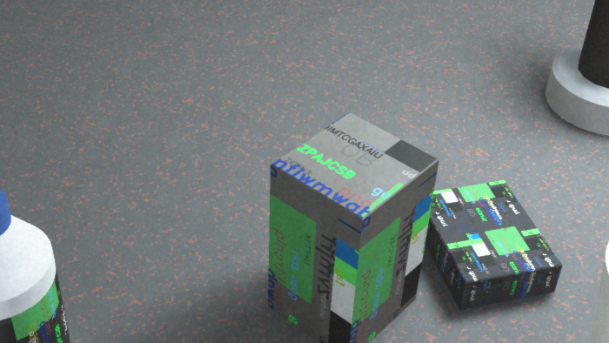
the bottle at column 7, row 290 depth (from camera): 18.0 inches
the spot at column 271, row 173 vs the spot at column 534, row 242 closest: The spot at column 271, row 173
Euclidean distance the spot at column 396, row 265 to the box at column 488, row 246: 3.4 inches
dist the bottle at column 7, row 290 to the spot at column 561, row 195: 16.2 inches
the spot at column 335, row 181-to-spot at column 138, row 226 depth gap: 5.4 inches
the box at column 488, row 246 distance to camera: 23.3 inches
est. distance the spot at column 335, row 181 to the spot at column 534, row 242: 6.9 inches
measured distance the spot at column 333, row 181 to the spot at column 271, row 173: 1.5 inches
